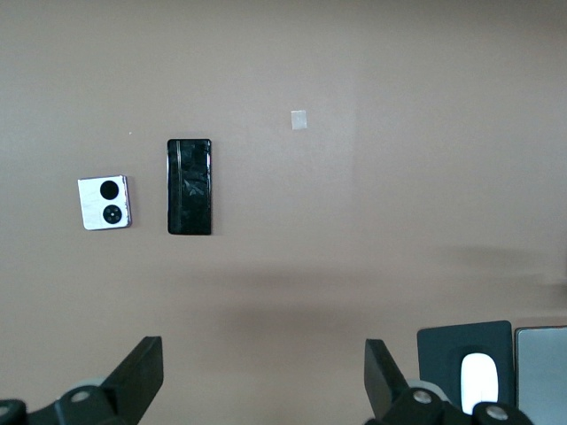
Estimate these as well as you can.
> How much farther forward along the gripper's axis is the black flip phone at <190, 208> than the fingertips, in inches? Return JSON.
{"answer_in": 16}
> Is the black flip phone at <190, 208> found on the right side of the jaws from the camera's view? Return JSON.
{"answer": false}
